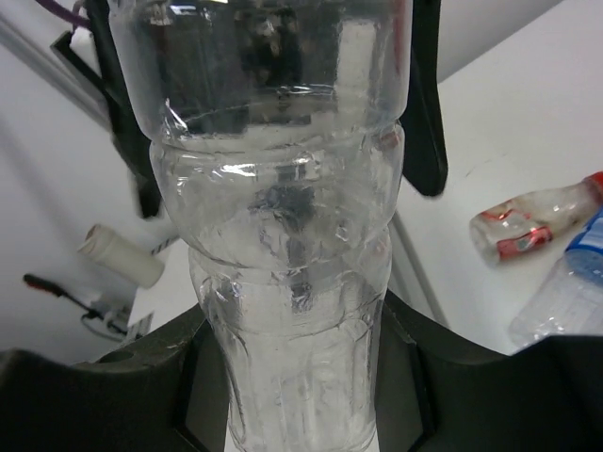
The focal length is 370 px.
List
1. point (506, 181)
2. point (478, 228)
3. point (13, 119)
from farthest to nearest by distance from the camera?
point (13, 119) → point (506, 181) → point (478, 228)

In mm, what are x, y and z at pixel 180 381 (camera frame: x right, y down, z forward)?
(-27, 32, 78)

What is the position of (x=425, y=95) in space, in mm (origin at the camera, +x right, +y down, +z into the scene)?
(45, -51, 140)

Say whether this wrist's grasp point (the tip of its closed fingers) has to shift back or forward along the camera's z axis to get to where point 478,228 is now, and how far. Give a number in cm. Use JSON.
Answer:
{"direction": "forward", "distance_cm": 26.1}

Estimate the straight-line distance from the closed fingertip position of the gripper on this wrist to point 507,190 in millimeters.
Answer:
431

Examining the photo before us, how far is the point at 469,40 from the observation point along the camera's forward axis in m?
0.693

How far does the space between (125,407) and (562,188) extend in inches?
18.19

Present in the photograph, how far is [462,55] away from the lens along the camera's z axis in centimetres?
70.9

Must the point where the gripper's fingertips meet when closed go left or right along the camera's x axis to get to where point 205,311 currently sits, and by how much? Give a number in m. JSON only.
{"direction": "left", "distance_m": 0.026}

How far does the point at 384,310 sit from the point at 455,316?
36.0 centimetres

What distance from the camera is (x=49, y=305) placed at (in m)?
1.150

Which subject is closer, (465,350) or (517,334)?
(465,350)

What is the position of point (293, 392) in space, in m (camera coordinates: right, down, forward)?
(-0.004, 0.049, 0.110)

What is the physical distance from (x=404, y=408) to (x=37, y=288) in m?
1.321

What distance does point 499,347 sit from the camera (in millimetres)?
377

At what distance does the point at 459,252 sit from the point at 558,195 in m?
0.126

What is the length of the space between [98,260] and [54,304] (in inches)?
18.74

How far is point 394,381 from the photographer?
9.3 centimetres

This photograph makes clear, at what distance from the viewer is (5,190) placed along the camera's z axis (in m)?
0.884

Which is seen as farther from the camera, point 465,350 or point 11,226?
point 11,226

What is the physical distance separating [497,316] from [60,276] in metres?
1.164

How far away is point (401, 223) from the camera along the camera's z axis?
1.832 ft

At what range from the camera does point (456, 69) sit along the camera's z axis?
723 mm

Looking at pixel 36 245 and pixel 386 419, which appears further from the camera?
pixel 36 245

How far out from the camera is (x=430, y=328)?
0.092m

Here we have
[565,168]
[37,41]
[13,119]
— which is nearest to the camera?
[565,168]

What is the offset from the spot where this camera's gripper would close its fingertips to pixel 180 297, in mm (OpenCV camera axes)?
(-275, 127, 664)
